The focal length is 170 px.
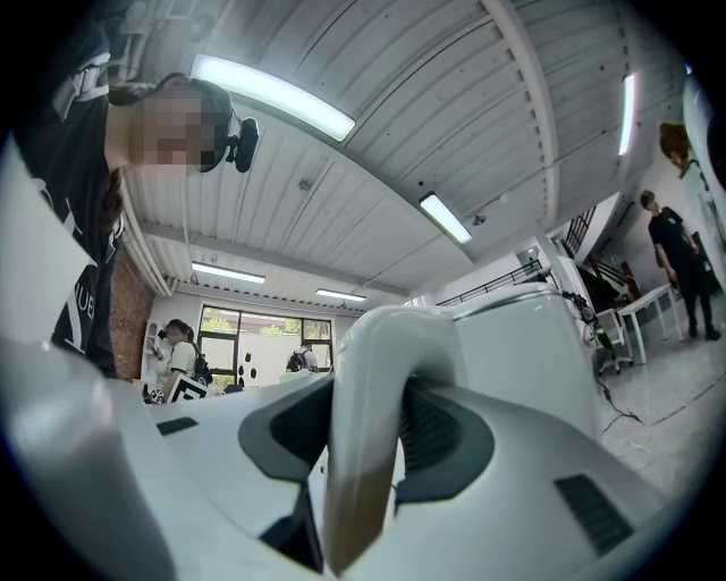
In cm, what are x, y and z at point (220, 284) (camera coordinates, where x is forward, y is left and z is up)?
(317.2, 326.8, 14.9)

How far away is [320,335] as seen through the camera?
488.3cm

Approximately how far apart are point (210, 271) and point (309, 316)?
9.963 feet

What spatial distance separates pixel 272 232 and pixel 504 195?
3.110m

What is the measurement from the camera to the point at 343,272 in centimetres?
338.2

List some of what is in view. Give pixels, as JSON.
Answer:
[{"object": "white handle", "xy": [369, 455]}]

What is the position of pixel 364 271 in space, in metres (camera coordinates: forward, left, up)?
(3.494, 0.033, 0.392)

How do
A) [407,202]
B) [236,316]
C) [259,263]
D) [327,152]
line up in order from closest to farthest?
[327,152] < [407,202] < [259,263] < [236,316]

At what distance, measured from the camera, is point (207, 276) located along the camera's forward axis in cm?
280.9

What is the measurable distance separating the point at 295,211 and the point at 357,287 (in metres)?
2.086

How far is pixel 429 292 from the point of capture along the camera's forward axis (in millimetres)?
4183

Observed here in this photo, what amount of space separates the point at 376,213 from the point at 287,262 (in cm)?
163.8

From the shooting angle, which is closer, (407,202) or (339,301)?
(407,202)

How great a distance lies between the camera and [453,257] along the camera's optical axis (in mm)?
3273

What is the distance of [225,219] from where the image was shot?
1785 millimetres

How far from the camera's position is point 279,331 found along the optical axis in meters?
4.259

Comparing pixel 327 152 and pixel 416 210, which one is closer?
pixel 327 152

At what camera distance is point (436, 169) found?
5.316ft
